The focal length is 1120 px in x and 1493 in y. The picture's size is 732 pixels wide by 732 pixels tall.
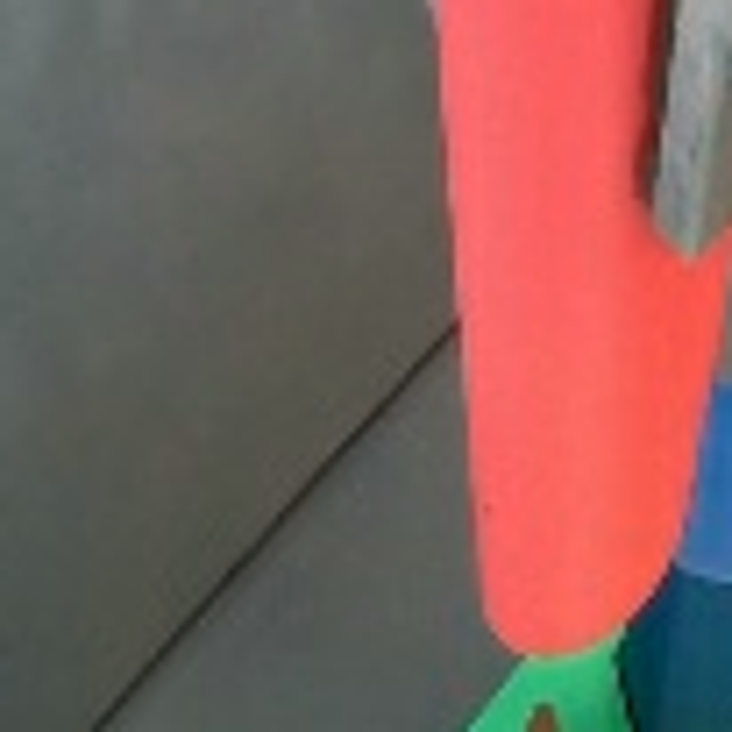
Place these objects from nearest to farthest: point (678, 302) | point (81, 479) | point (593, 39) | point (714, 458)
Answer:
point (593, 39), point (678, 302), point (714, 458), point (81, 479)

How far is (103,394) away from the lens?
0.431 meters

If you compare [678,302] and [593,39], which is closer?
[593,39]

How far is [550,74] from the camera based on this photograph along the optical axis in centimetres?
13.0

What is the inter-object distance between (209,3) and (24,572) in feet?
0.568

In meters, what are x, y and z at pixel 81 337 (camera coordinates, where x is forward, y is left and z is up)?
(0.427, 0.103, 0.008)

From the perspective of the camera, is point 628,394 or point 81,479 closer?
point 628,394

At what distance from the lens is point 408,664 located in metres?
0.435

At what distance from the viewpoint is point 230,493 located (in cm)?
45.3

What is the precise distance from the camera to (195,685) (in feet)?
1.457

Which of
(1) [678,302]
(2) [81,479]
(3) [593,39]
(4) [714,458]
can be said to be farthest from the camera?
(2) [81,479]

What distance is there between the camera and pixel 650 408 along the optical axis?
179mm

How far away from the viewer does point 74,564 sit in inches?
16.92

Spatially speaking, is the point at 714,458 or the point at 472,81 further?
the point at 714,458

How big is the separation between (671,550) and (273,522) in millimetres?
257

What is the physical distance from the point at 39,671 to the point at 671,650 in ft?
0.778

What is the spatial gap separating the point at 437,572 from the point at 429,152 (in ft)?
0.444

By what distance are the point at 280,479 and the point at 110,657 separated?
8.1cm

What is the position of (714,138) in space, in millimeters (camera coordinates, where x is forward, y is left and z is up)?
(127, -41, 20)

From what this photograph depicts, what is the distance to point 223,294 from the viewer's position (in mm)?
448

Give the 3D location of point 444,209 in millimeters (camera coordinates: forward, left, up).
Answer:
(487, -35, 52)

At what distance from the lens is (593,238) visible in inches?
5.84

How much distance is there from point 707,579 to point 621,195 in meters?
0.152
